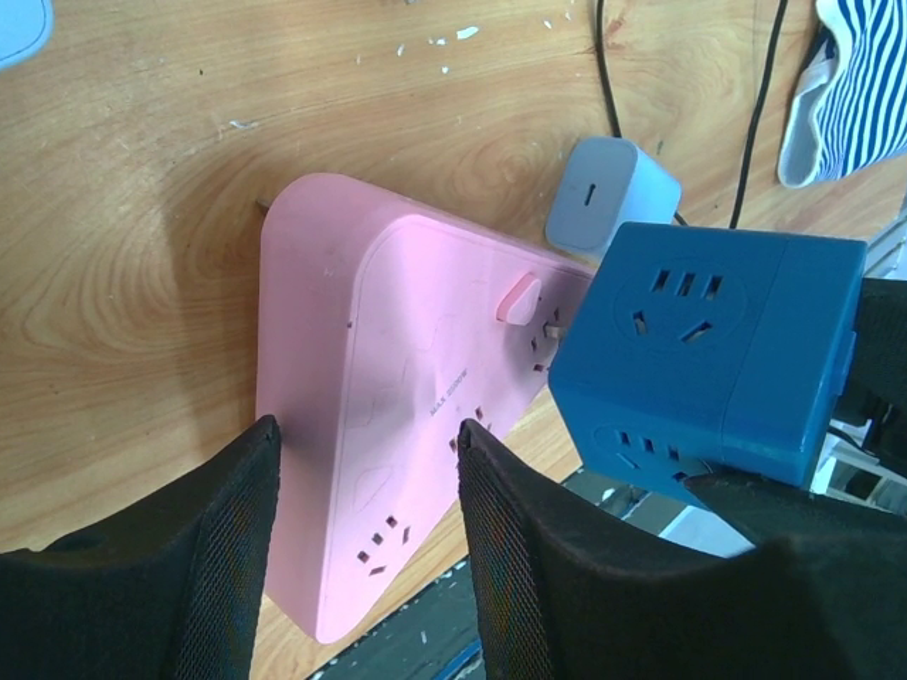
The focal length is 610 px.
Q: Sweeping your gaze down the frame from its upper edge, which would you notice first, the blue cube socket or the white charger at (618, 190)?
[1] the white charger [2] the blue cube socket
A: 1
Q: If the lens is focused on the white charger, should I tell the photographer to turn the focus farther or nearer to sharpen the blue cube socket?
[1] farther [2] nearer
A: 2
Q: If the blue cube socket and the white charger were slid sideways until both sat on one line of sight from the camera, which would block the view of the other, the blue cube socket or the white charger?
[1] the blue cube socket [2] the white charger
A: 1
Q: Suppose you stand behind the camera facing the same way. Which shoulder, right or left, is the striped cloth at (876, 105) farther from?
[1] right [2] left
A: 2
Q: Is the strip of image to the left of the striped cloth at (876, 105) wider than the strip to its right?
[1] no [2] yes
A: 2
Q: Suppose two grippers wait at opposite side edges of the image. Which one, left or right, has the shorter reach to the white charger?
[1] right [2] left
A: 1
